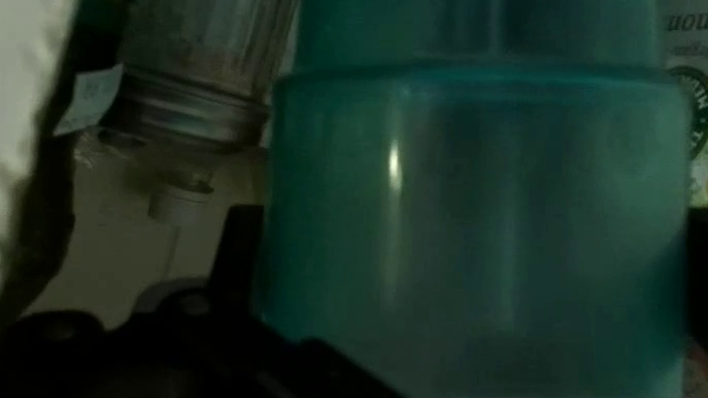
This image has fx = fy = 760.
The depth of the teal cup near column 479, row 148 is 13.0 cm.
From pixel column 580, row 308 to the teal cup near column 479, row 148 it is 3.2 cm.
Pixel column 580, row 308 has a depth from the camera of 13.3 cm.
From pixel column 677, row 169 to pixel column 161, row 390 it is 9.7 cm.
